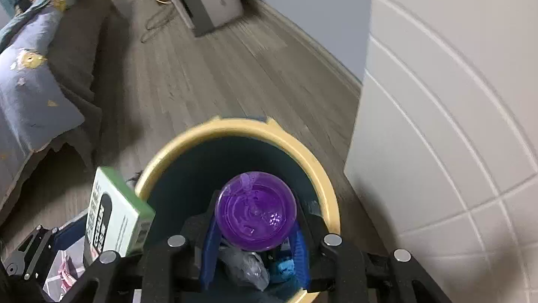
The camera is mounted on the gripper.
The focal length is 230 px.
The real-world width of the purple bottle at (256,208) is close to 3.3 cm.
